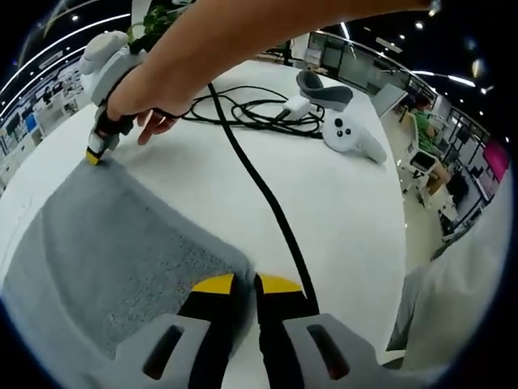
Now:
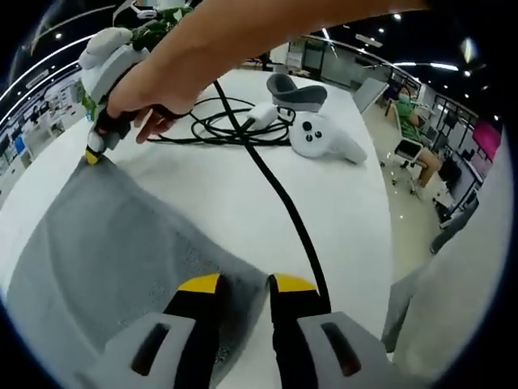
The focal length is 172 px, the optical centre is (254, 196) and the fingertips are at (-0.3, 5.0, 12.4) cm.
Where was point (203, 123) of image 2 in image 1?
[242, 108]
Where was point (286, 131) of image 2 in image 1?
[317, 125]
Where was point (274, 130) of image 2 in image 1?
[306, 122]
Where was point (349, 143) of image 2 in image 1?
[372, 142]
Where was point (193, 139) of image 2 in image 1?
[232, 122]
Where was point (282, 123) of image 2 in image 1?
[313, 118]
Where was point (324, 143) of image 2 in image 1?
[352, 140]
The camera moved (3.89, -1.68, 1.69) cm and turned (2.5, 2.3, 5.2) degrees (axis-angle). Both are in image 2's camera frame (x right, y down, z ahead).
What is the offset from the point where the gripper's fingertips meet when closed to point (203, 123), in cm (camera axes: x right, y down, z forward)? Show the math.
Same point in image 1: (242, 108)
Lens distortion: too large to triangulate
Depth ≈ 26.7 cm
Right of the camera ≈ -8.7 cm
Down from the camera ≈ -12.6 cm
Offset = (right, down, depth) − fingertips = (-8.7, -12.6, 26.7) − (-0.3, 5.0, 12.4) = (-8.4, -17.6, 14.3) cm
If I closed now, would that point be between the fingertips? no
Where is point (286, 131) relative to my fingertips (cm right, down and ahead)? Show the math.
Same point in image 1: (317, 125)
Lens distortion: too large to triangulate
Depth ≈ 28.7 cm
Right of the camera ≈ 5.7 cm
Down from the camera ≈ -11.6 cm
Offset = (right, down, depth) − fingertips = (5.7, -11.6, 28.7) − (-0.3, 5.0, 12.4) = (6.0, -16.6, 16.3) cm
If I closed now, would that point be between the fingertips? no
